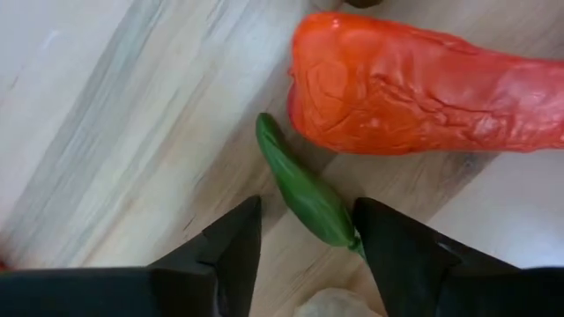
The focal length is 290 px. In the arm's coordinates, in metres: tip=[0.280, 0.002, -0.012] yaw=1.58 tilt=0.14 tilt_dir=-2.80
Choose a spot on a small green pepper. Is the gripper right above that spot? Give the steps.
Small green pepper: pixel (303, 190)
Going straight down, the gripper lands at: (311, 211)
Offset right in the image ≈ -0.003 m
Offset up in the image ≈ 0.013 m
Image right, in the arm's axes = (cos(yaw), sin(yaw)) = (cos(1.58), sin(1.58)) = (-0.009, 1.000)
Image up, in the arm's axes = (-sin(yaw), cos(yaw)) = (-1.000, -0.009)
Move = offset right · image right + offset up · image up = -0.003 · (-0.009, 1.000) + 0.013 · (-1.000, -0.009) = (-0.013, -0.003) m
Target = tip + move = (0.280, 0.002) + (-0.013, -0.003) = (0.267, -0.001) m
Distance to move = √((-0.013)² + (-0.003)²) = 0.013 m
Lined up (within 0.02 m)? 0.013 < 0.02, so yes
